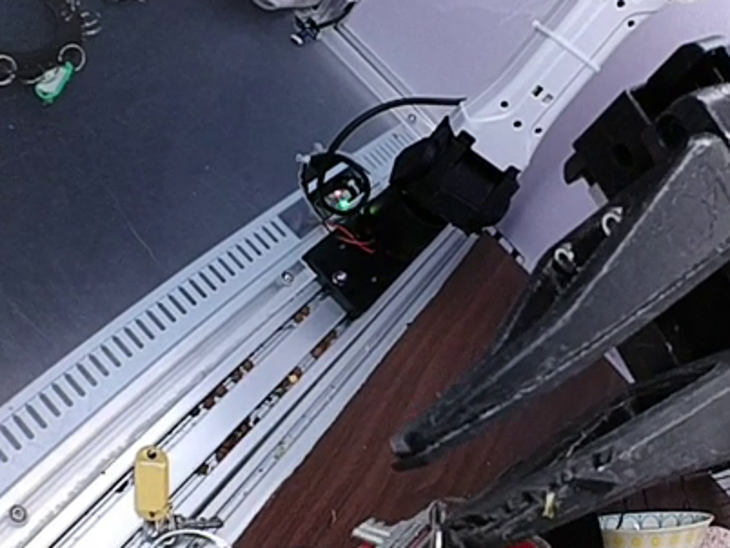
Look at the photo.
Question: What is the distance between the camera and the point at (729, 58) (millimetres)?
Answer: about 110 millimetres

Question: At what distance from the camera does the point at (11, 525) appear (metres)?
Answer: about 0.297 metres

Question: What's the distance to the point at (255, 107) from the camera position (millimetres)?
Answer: about 575 millimetres

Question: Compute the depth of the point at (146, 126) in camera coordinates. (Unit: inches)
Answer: about 19.3 inches

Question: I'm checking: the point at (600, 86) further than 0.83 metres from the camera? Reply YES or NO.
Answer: NO

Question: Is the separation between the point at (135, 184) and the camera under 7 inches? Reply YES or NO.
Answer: NO

